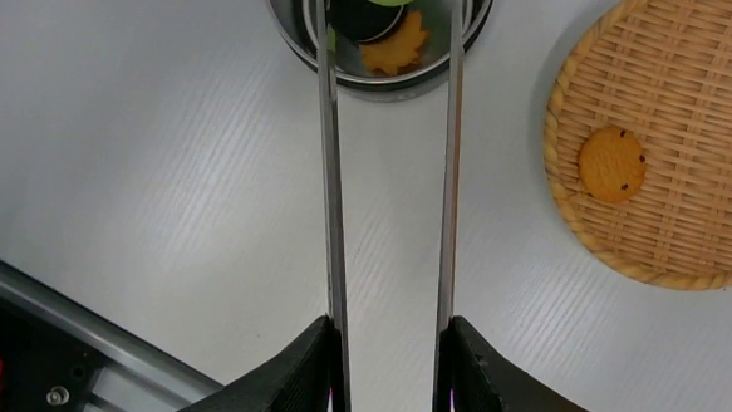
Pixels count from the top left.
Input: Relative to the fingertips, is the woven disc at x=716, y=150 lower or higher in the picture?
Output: Higher.
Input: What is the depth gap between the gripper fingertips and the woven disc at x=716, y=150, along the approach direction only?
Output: 0.154 m.
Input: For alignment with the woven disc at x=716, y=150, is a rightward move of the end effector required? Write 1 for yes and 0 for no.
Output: 1
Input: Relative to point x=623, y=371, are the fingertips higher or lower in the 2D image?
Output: Higher.
